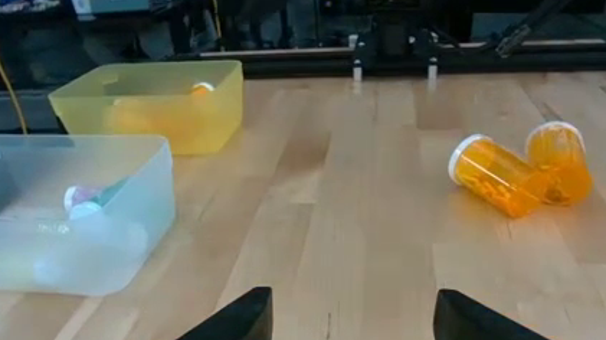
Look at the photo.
- forward reach from fingertips to the white cap @ [455, 160]: 29.1 centimeters
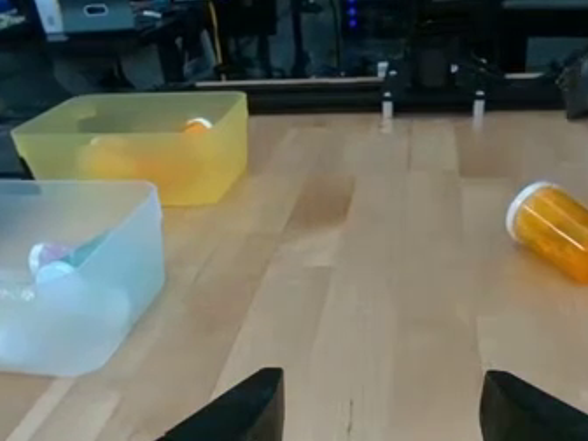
- forward reach from fingertips to the white cap @ [510, 221]: 29.1 centimeters
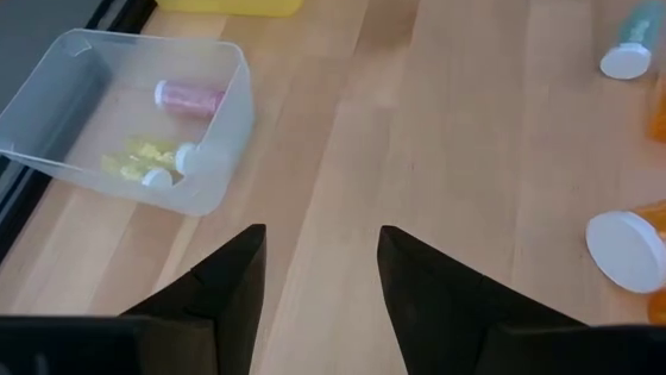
- forward reach from fingertips to the pink vial: 24.6 centimeters
